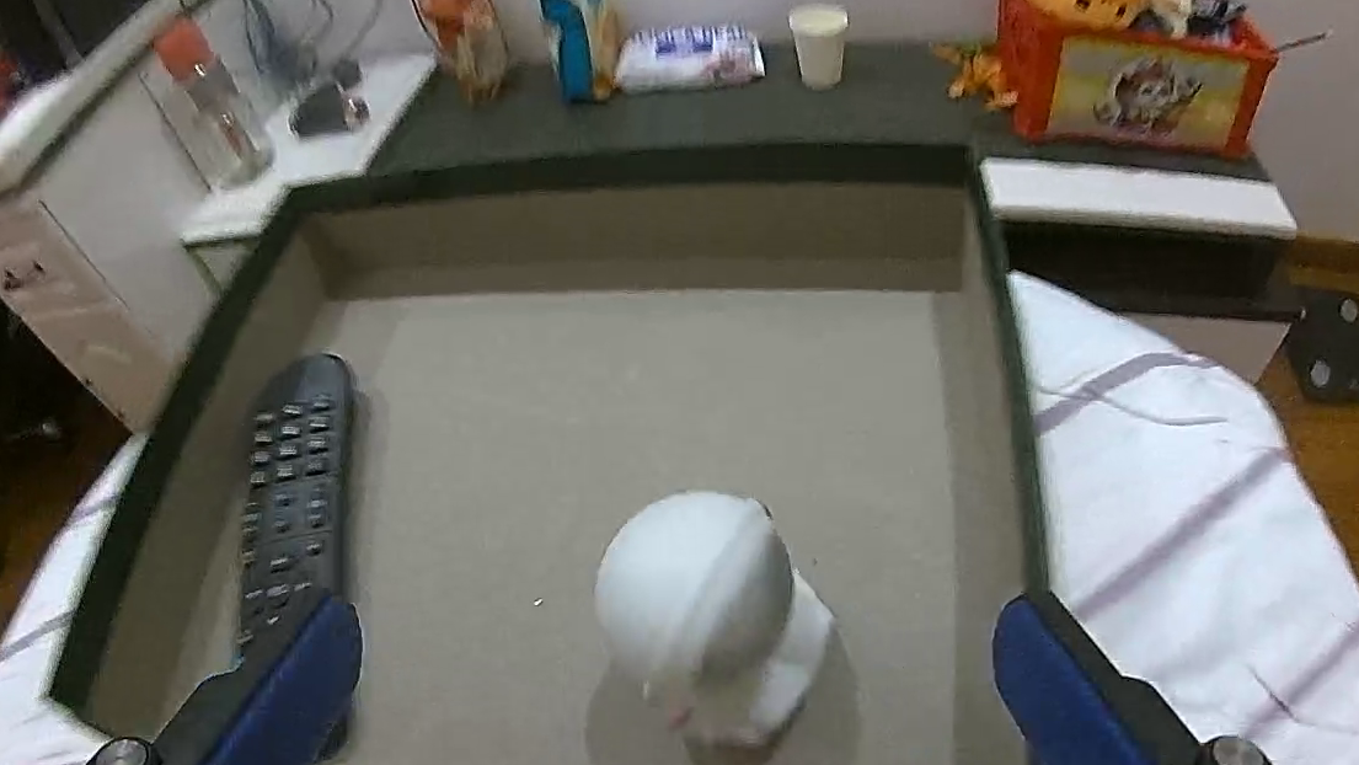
From the camera's view, which side of the white toy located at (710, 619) faces away from the black remote, left or right, so a sideways reach there won't hit the black remote?
Answer: right
Pulling the red toy crate located at (1113, 86) toward the side edge of the photo it's closest to: left or right?
Answer: right
If the image were wrongly displayed as its mirror image, which way would one look from the black remote to find the white toy, left or right?
Answer: left
Scanning the photo from top to bottom, do you reach the white toy after the black remote?
Answer: yes
